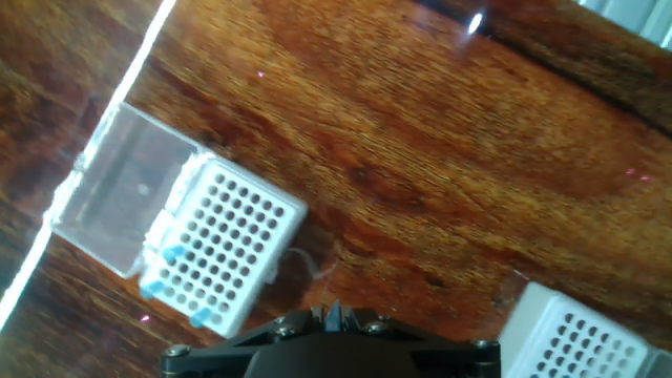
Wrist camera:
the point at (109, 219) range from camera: 425mm
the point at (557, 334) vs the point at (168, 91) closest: the point at (557, 334)
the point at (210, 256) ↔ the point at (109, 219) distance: 123mm
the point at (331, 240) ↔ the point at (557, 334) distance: 193mm
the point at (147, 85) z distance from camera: 423mm
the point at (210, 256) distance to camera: 365mm
